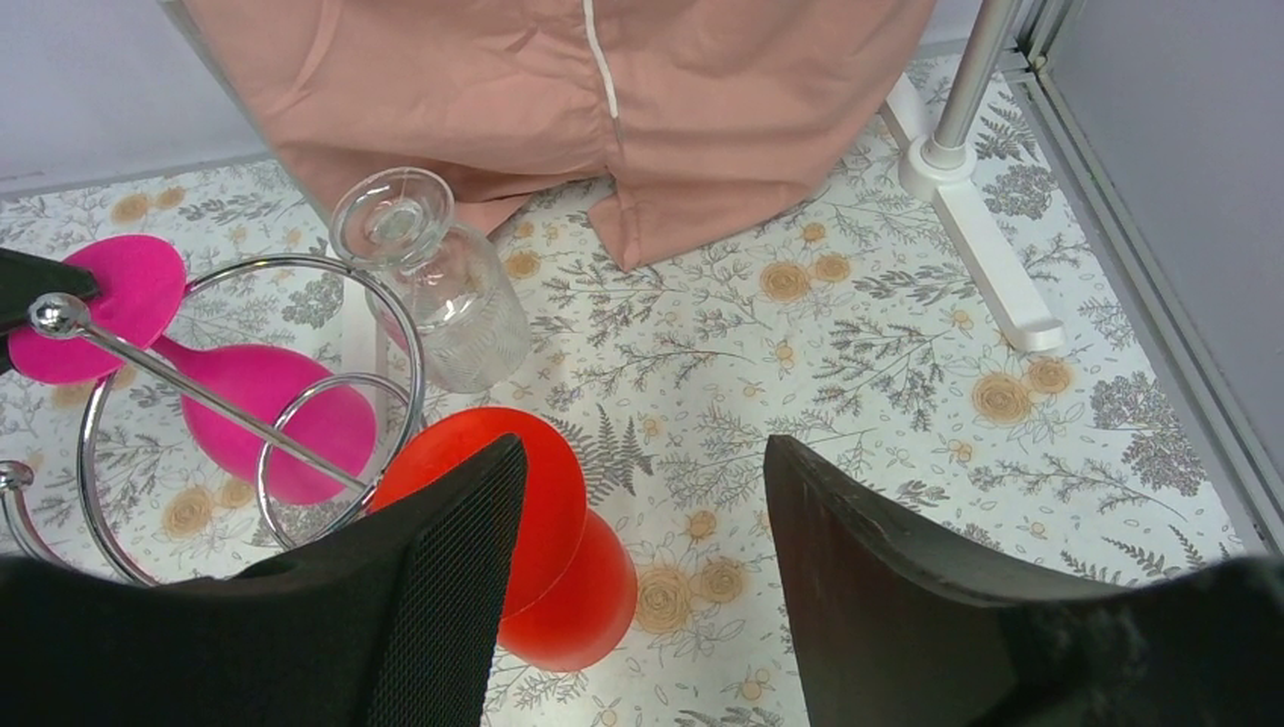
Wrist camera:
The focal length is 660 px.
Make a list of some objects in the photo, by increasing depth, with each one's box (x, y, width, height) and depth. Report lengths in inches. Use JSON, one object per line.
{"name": "red plastic cup", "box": [371, 407, 265, 264], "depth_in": 10.3}
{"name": "clear glass cup", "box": [330, 168, 201, 224], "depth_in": 11.3}
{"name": "pink jacket", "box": [185, 0, 749, 270], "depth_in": 18.7}
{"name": "white garment rack", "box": [881, 0, 185, 351], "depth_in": 21.0}

